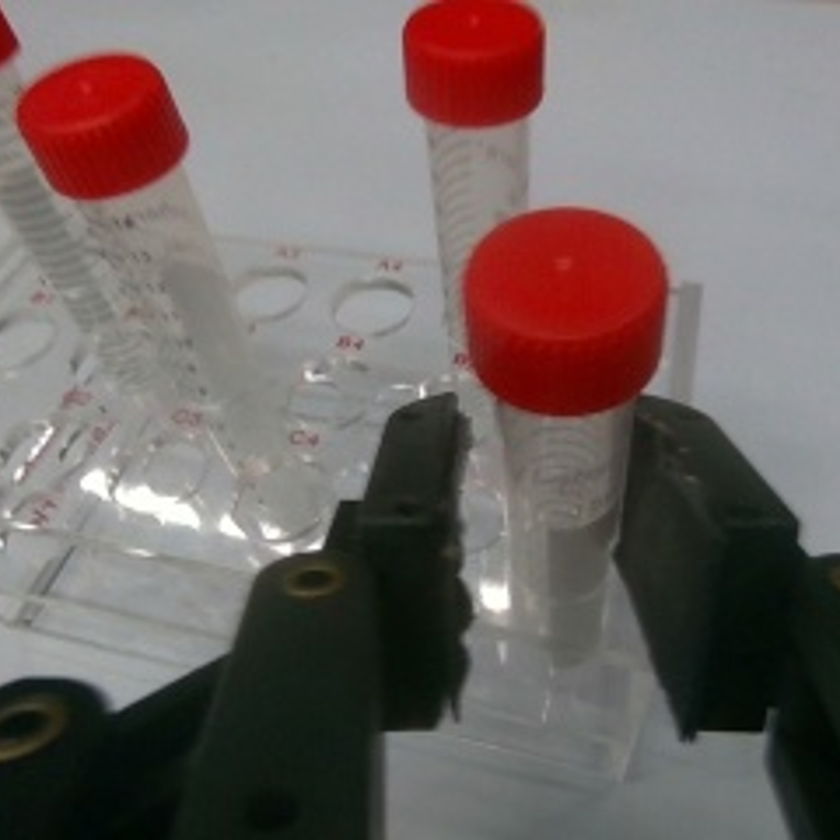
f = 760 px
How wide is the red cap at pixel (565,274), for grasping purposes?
around 1.6 cm
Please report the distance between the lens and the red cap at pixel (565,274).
around 6.2 cm
